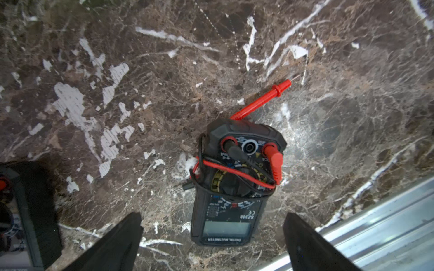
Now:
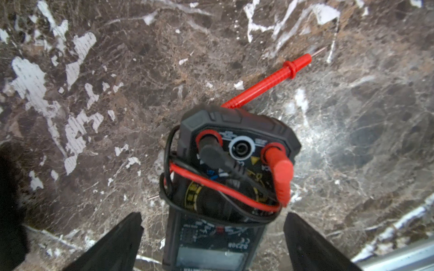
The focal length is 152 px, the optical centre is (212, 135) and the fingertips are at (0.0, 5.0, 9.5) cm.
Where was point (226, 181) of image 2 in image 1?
[240, 169]
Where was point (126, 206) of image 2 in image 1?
[153, 200]
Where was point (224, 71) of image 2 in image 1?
[230, 91]
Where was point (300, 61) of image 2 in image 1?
[283, 84]
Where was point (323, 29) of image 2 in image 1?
[297, 61]
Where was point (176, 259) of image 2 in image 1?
[202, 231]
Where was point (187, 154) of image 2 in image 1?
[215, 153]
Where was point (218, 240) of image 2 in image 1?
[233, 214]
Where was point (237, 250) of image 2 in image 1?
[246, 220]
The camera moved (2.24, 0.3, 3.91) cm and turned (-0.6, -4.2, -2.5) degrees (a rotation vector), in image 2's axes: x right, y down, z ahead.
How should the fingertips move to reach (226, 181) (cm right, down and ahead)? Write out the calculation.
In image 1: (240, 169)
Lens distortion: small
Corrected for the turn = (240, 169) rotated by (0.6, 4.2, 2.5) degrees = (250, 169)
Parallax in x = 250 - 226 = 24 px
Pixels from centre = 250 - 212 = 38 px
Depth = (focal length * move right - pixels from centre * move ahead) / parallax = (152 * 2.24 - 38 * 3.91) / 24 = (340.48 - 148.58) / 24 = 191.9 / 24 = 8.0 cm
Right of the camera = (x - centre x) * depth / focal length = (226 - 212) * 8.0 / 152 = 0.7 cm
Down from the camera = (y - centre y) * depth / focal length = (181 - 135) * 8.0 / 152 = 2.4 cm
From the fingertips = (right, down, depth) - fingertips = (0.7, 2.4, 8.0) - (0.0, 5.0, 9.5) = (0.7, -2.6, -1.5) cm
Between the fingers? no
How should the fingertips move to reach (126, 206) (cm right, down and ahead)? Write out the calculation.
In image 1: (153, 200)
Lens distortion: small
Corrected for the turn = (153, 200) rotated by (0.6, 4.2, 2.5) degrees = (163, 194)
Parallax in x = 163 - 126 = 37 px
Pixels from centre = 163 - 212 = -49 px
Depth = (focal length * move right - pixels from centre * move ahead) / parallax = (152 * 2.24 - (-49) * 3.91) / 37 = (340.48 - (-191.59)) / 37 = 532.07 / 37 = 14.4 cm
Right of the camera ~ -8.1 cm
Down from the camera ~ 6.3 cm
From the fingertips = (right, down, depth) - fingertips = (-8.1, 6.3, 14.4) - (0.0, 5.0, 9.5) = (-8.1, 1.3, 4.9) cm
Between the fingers? no
